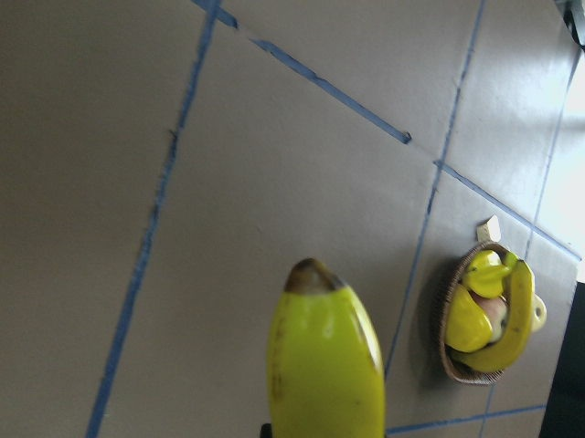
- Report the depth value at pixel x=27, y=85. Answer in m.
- 0.284 m
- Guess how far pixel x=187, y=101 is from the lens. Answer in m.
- 0.361 m
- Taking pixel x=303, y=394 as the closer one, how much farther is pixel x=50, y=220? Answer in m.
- 0.180 m
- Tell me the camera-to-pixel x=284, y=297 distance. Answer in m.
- 0.139 m
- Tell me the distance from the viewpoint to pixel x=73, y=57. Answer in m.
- 0.299 m
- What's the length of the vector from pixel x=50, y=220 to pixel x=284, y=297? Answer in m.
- 0.241 m
